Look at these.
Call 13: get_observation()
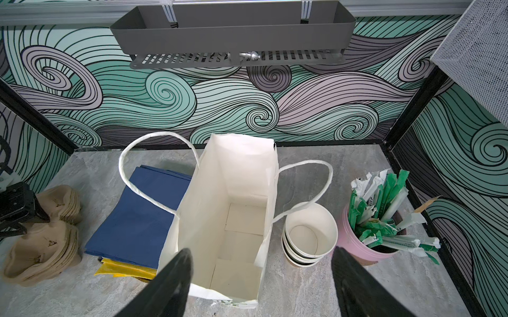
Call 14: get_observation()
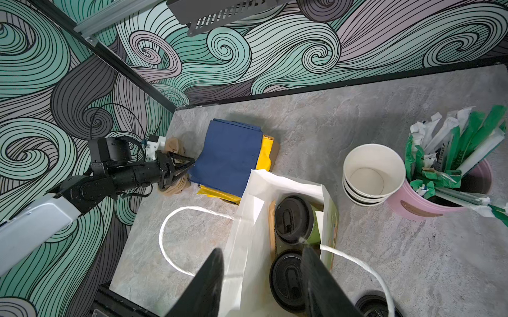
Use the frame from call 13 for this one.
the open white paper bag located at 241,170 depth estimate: 37.8 cm
